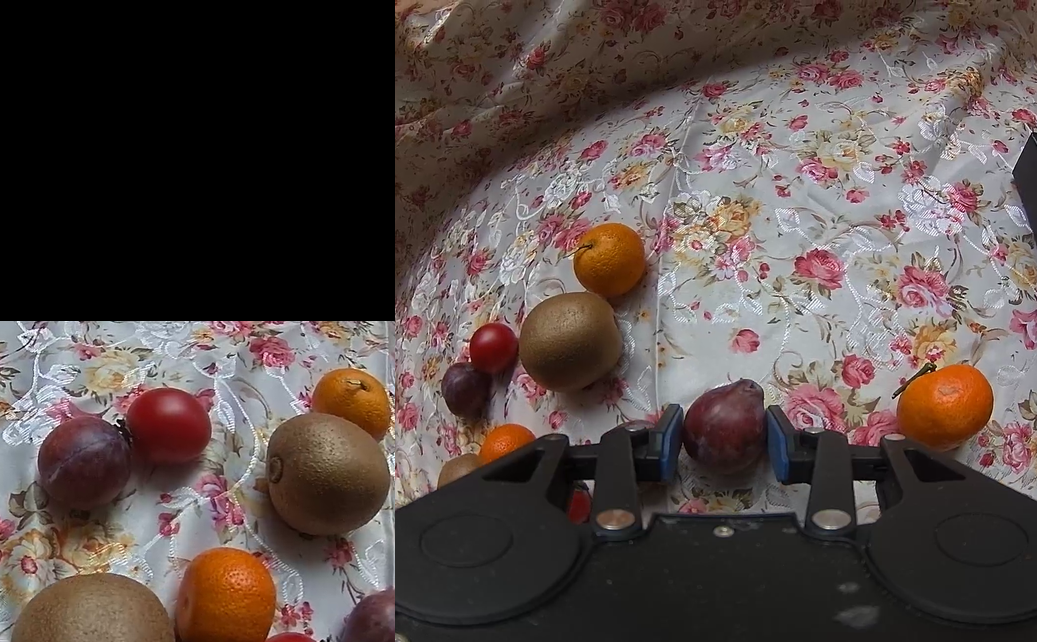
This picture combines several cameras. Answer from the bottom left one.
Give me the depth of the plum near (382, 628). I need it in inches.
6.3 inches
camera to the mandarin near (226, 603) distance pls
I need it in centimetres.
14.1 centimetres
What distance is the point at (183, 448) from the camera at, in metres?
0.181 metres
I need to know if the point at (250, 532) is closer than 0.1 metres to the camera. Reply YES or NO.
NO
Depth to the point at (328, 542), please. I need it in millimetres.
201 millimetres
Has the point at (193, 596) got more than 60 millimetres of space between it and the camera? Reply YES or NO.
YES
